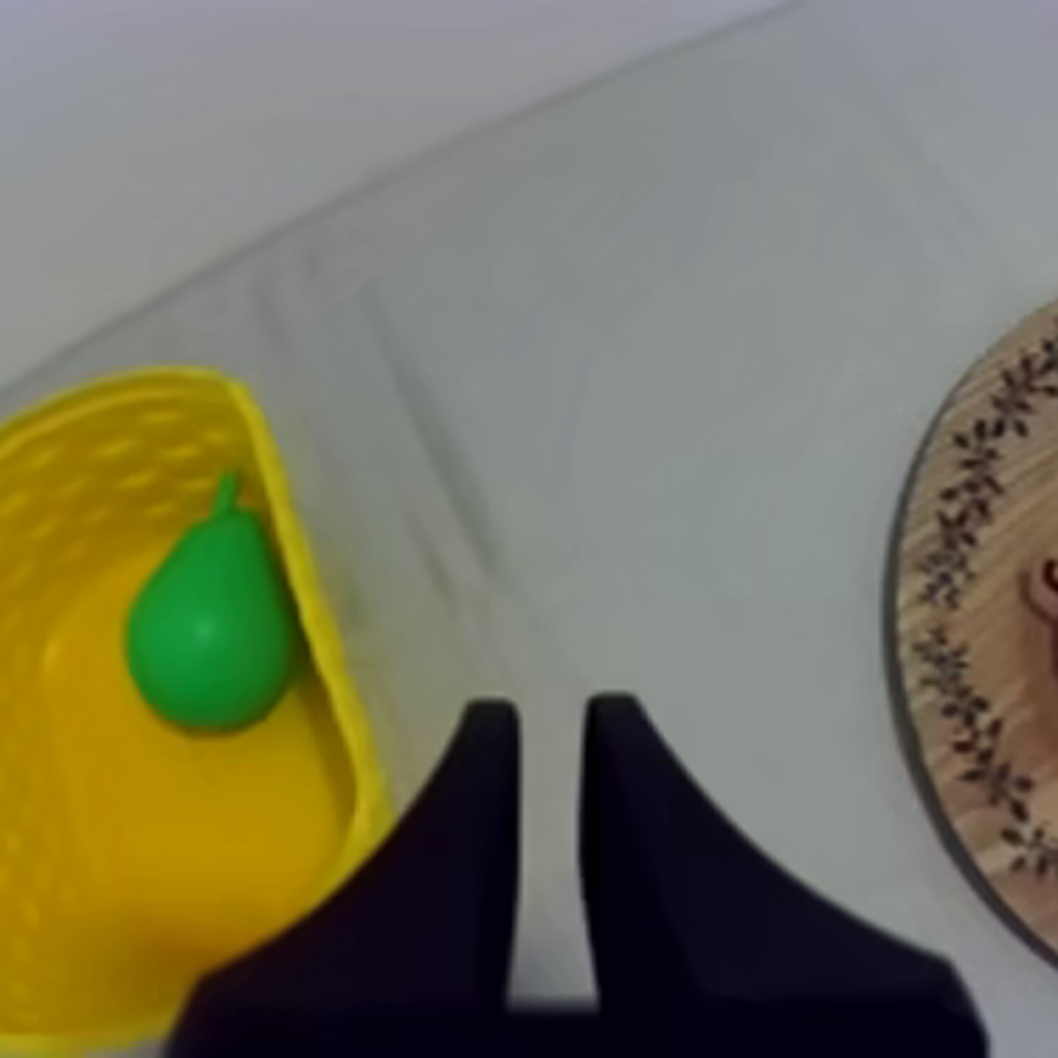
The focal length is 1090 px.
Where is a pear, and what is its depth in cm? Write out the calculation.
Position in the image: (209, 631)
Edge pixels: (159, 567), (300, 669)
Size in the image = sqrt((300 - 159)^2 + (669 - 567)^2) = 174 px
Real size: about 6.6 cm
Depth = focal length * real size / size in the image = 1090 * 6.6 / 174 = 41.3 cm
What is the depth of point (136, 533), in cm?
44.6
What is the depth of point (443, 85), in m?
0.51
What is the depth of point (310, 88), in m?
0.48
